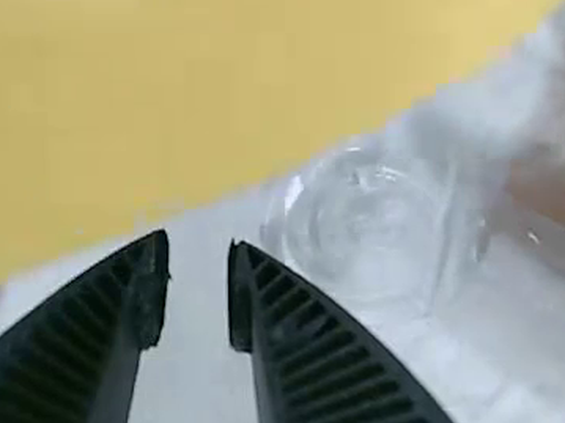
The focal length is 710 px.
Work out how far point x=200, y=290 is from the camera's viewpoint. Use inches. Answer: 9.8 in
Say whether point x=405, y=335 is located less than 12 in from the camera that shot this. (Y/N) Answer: Y
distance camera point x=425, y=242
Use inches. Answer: 9.9 in
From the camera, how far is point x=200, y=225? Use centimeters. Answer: 26.5 cm
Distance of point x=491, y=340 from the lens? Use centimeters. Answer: 22.9 cm
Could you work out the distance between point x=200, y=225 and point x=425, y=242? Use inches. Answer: 3.2 in
